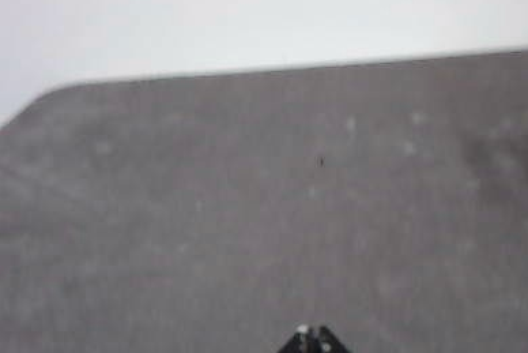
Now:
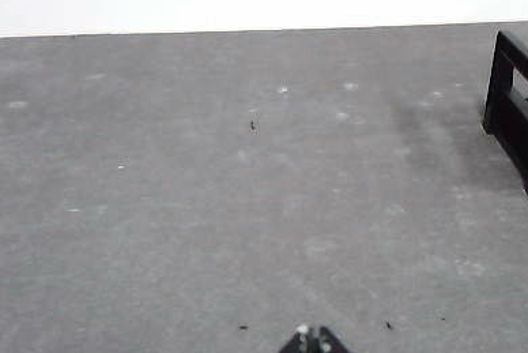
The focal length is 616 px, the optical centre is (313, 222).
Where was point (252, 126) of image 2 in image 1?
[321, 162]
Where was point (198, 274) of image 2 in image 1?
[274, 312]
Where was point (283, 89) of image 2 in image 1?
[351, 124]
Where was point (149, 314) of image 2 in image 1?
[229, 352]
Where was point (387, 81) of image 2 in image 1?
[454, 111]
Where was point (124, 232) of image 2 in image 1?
[204, 270]
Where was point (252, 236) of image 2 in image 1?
[325, 273]
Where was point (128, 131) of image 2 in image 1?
[205, 171]
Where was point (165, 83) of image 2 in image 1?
[238, 122]
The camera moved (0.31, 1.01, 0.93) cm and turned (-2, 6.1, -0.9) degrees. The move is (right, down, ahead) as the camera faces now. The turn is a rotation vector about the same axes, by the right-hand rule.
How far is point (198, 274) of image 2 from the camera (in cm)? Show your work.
Same point in image 1: (274, 312)
Lens distortion: small
Corrected for the turn = (274, 312) rotated by (2, -6.1, 0.9) degrees = (207, 290)
Parallax in y = 290 - 274 = 16 px
Pixels from centre = 290 - 222 = 68 px
Depth = (focal length · move down - pixels from centre · move ahead) / parallax = (616 · 1.01 - 68 · 0.93) / 16 = (622.16 - 63.24) / 16 = 558.92 / 16 = 34.9 cm
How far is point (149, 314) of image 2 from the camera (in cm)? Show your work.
Same point in image 1: (229, 352)
Lens distortion: small
Corrected for the turn = (229, 352) rotated by (2, -6.1, 0.9) degrees = (160, 330)
Parallax in y = 330 - 314 = 16 px
Pixels from centre = 330 - 222 = 108 px
Depth = (focal length · move down - pixels from centre · move ahead) / parallax = (616 · 1.01 - 108 · 0.93) / 16 = (622.16 - 100.44) / 16 = 521.72 / 16 = 32.6 cm
